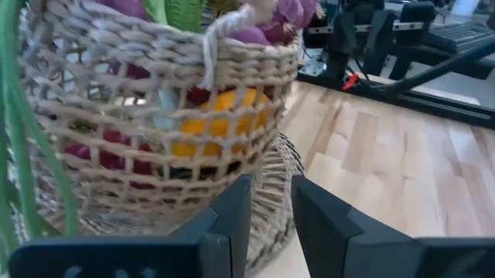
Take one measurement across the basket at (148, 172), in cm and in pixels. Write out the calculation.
Real size ≈ 19.7 cm
Opposite edges: (36, 117), (280, 117)
Apparent size = 280 - 36 = 244 px
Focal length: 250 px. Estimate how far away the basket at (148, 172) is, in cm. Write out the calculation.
Depth = focal length * real size / apparent size = 250 * 19.7 / 244 = 20.2 cm
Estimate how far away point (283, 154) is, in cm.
41.4
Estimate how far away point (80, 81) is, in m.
0.172
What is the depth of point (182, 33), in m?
0.168
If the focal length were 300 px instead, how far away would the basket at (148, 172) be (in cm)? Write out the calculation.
Depth = focal length * real size / apparent size = 300 * 19.7 / 244 = 24.2 cm
